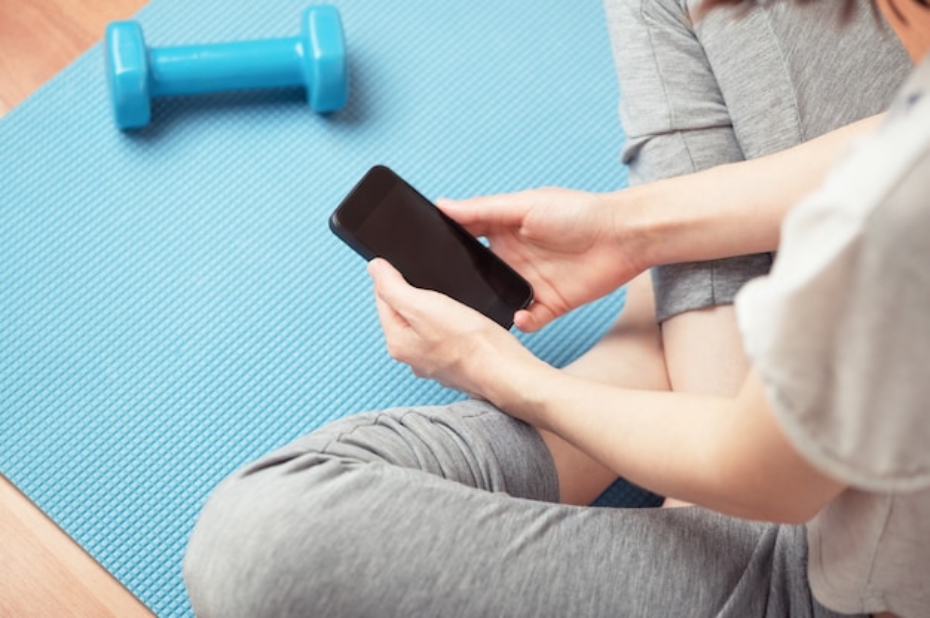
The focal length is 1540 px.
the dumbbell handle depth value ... 42 inches
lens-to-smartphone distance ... 38 inches
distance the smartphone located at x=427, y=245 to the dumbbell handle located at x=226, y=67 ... 9 inches
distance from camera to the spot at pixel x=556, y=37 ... 46 inches
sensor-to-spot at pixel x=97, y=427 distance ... 40 inches
